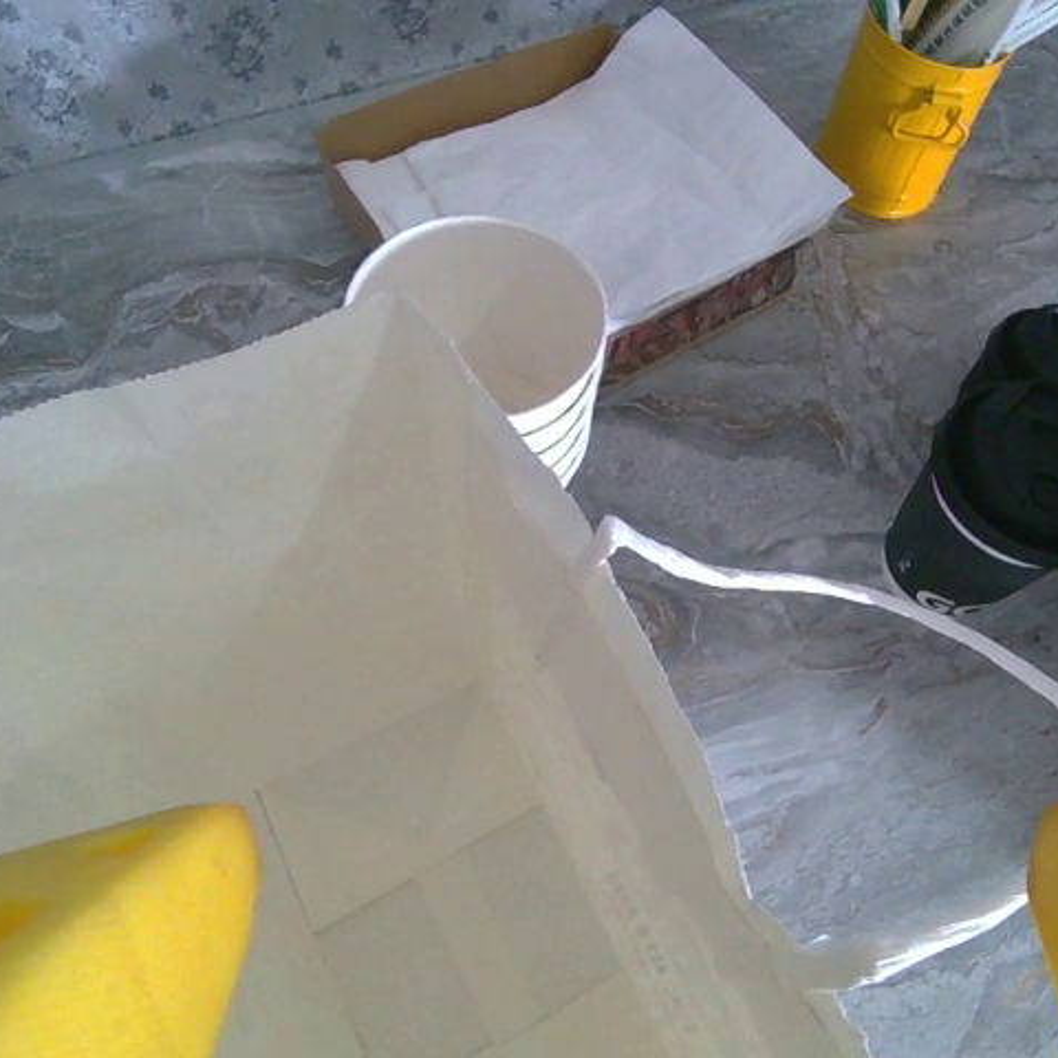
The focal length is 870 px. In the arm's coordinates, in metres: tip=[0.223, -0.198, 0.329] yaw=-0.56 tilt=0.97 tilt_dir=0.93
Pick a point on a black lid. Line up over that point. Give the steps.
Black lid: pixel (1032, 461)
Going straight down, the gripper lands at: (556, 974)
Offset right in the image ≈ 0.186 m
Offset up in the image ≈ 0.186 m
Image right, in the arm's axes = (cos(yaw), sin(yaw)) = (cos(-0.56), sin(-0.56)) = (0.847, -0.531)
Image up, in the arm's axes = (-sin(yaw), cos(yaw)) = (0.531, 0.847)
Move = offset right * image right + offset up * image up = 0.186 * (0.847, -0.531) + 0.186 * (0.531, 0.847) = (0.256, 0.059) m
Goal = tip + move = (0.223, -0.198) + (0.256, 0.059) = (0.479, -0.139) m
Distance to move = sqrt(0.256^2 + 0.059^2) = 0.263 m
Already lined up (within 0.02 m)? 0.263 >= 0.02, so no
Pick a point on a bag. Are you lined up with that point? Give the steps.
Bag: pixel (278, 574)
Going straight down, the gripper lands at: (556, 974)
Offset right in the image ≈ -0.086 m
Offset up in the image ≈ 0.090 m
Image right, in the arm's axes = (cos(yaw), sin(yaw)) = (cos(-0.56), sin(-0.56)) = (0.847, -0.531)
Image up, in the arm's axes = (-sin(yaw), cos(yaw)) = (0.531, 0.847)
Move = offset right * image right + offset up * image up = -0.086 * (0.847, -0.531) + 0.090 * (0.531, 0.847) = (-0.025, 0.122) m
Goal = tip + move = (0.223, -0.198) + (-0.025, 0.122) = (0.198, -0.076) m
Distance to move = sqrt((-0.025)^2 + 0.122^2) = 0.125 m
Lined up (within 0.02 m)? 0.125 >= 0.02, so no
